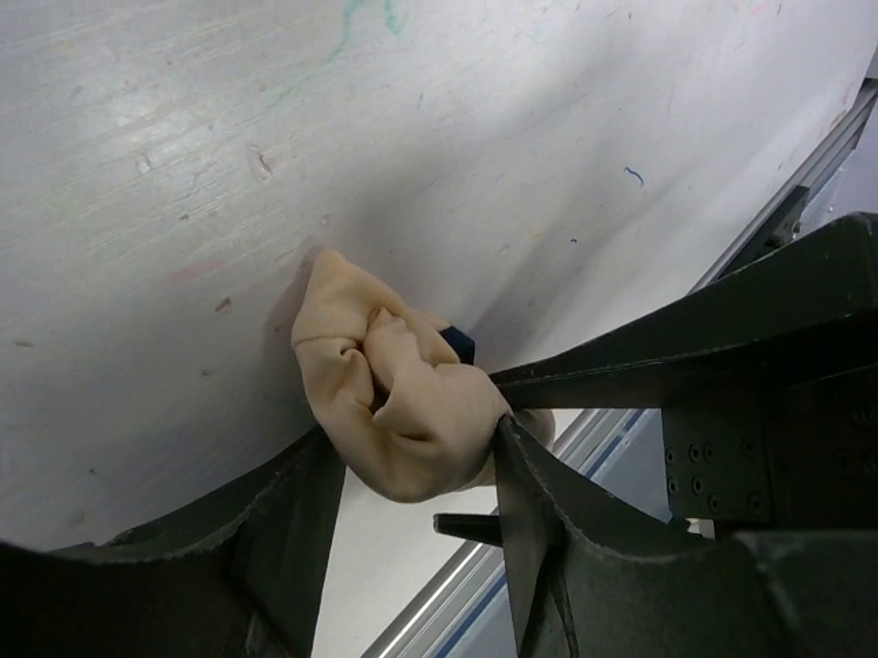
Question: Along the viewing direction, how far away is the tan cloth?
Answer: That's 11.5 centimeters.

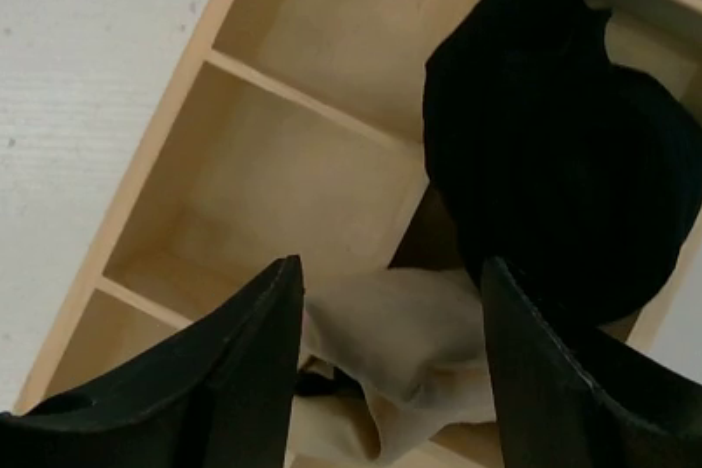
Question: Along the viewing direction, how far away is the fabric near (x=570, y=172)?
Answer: That's 15.9 centimeters.

